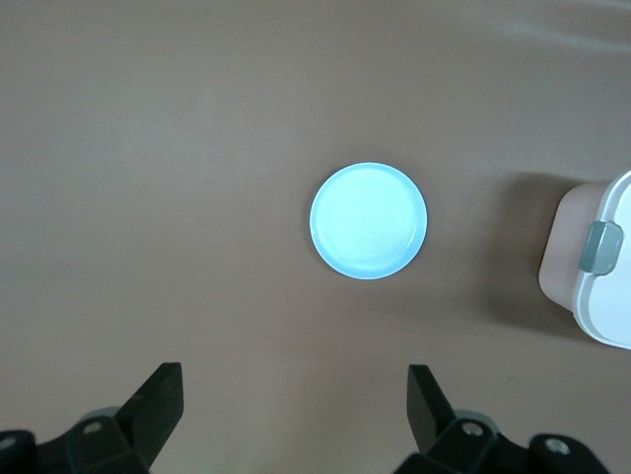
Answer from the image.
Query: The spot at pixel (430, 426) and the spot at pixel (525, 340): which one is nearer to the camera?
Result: The spot at pixel (430, 426), by the look of it.
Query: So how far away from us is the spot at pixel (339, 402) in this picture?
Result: About 0.666 m from the camera.
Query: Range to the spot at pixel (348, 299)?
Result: Depth: 0.644 m.
